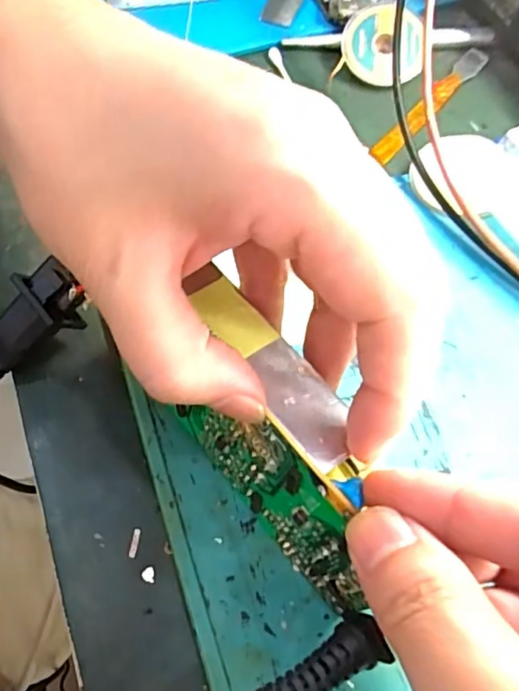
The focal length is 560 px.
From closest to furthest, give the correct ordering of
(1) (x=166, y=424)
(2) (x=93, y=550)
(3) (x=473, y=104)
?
(2) (x=93, y=550)
(1) (x=166, y=424)
(3) (x=473, y=104)

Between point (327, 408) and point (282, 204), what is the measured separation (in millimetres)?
66

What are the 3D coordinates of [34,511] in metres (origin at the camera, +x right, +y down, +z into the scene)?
(-0.185, 0.137, 0.419)

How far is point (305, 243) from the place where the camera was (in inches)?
5.13

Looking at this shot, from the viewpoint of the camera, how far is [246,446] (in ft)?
0.58

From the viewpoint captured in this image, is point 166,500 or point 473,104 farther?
point 473,104

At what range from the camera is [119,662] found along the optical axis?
0.543 feet

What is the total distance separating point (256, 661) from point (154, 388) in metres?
0.10

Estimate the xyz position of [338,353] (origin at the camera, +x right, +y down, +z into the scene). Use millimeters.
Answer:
(22, 4, 178)

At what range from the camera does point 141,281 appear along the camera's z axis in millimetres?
138

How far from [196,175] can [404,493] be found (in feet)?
0.30

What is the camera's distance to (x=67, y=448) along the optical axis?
0.669 feet

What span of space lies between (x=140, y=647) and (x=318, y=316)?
0.401 feet

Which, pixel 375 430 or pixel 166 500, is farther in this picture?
pixel 166 500

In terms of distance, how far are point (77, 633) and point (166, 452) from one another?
7.2cm

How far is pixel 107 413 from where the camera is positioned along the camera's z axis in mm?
214

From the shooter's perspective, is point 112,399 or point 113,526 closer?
point 113,526

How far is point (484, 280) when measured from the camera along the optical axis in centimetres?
27.4

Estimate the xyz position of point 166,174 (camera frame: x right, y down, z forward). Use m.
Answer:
(-0.022, -0.037, 0.130)

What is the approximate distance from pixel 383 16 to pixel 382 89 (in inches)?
1.44

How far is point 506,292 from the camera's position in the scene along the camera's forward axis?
0.894 feet

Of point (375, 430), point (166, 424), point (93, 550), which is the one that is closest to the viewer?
point (375, 430)

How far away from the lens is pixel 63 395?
0.21 metres
